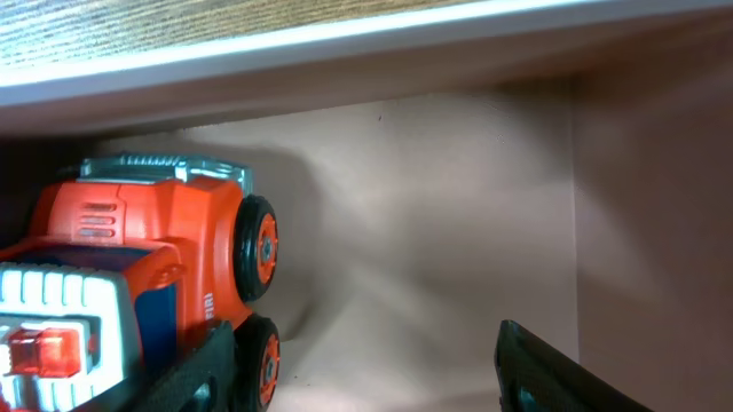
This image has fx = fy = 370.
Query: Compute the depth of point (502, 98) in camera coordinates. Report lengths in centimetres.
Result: ~13.7 centimetres
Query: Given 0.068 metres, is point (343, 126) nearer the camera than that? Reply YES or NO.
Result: NO
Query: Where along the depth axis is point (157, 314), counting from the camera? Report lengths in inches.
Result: ~3.2 inches
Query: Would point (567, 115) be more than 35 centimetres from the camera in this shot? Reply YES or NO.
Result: NO
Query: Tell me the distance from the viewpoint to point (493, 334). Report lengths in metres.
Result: ~0.155 metres
